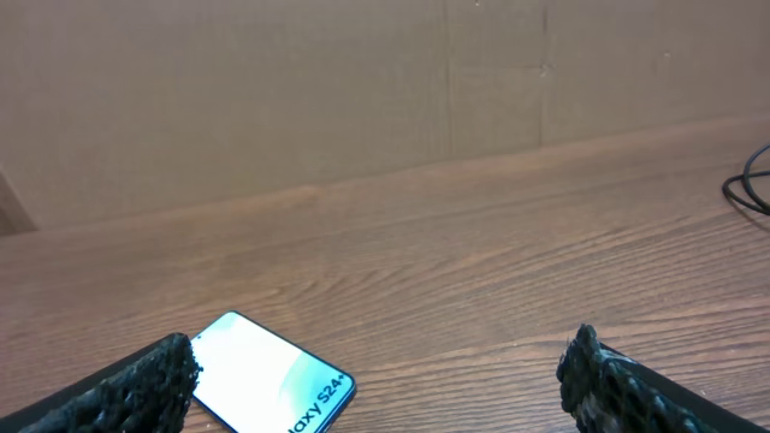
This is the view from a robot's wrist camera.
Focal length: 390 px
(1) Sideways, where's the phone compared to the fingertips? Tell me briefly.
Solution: In the left-right direction, the phone is displaced from the claw by 84 mm left.
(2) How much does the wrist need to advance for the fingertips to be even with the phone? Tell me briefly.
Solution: To be level with the phone, the gripper must still advance 129 mm.
